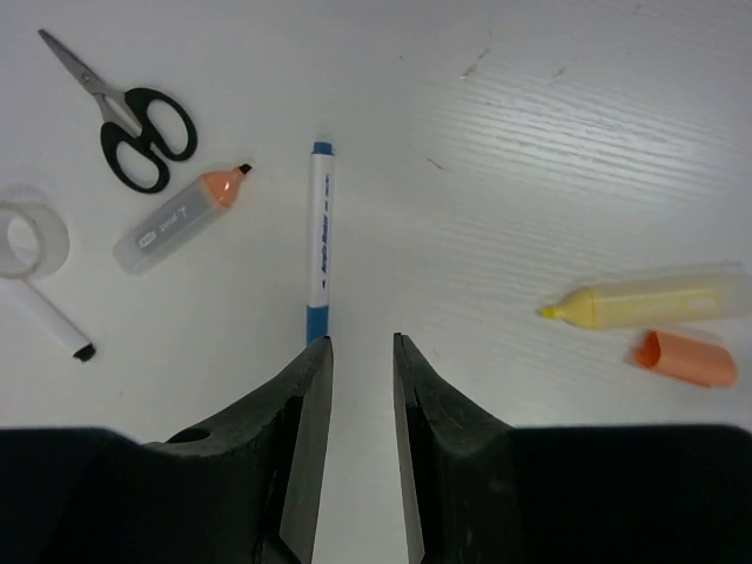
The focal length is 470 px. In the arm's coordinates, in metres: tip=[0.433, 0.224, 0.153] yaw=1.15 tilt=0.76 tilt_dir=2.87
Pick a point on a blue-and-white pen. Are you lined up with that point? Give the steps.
Blue-and-white pen: at (319, 241)
Where the gripper would land if lowered straight down: (400, 292)
Offset right in the picture ≈ -0.046 m
Offset up in the picture ≈ 0.030 m
Picture right, in the arm's axes = (cos(yaw), sin(yaw)) = (cos(1.15), sin(1.15)) = (0.408, 0.913)
Picture up, in the arm's axes = (-sin(yaw), cos(yaw)) = (-0.913, 0.408)
Move = offset right × picture right + offset up × picture up = -0.046 × (0.408, 0.913) + 0.030 × (-0.913, 0.408) = (-0.046, -0.030) m
Goal = tip + move = (0.433, 0.224) + (-0.046, -0.030) = (0.387, 0.194) m
Length of the move = √((-0.046)² + (-0.030)²) = 0.055 m
Lined up (within 0.02 m)? 0.055 ≥ 0.02, so no
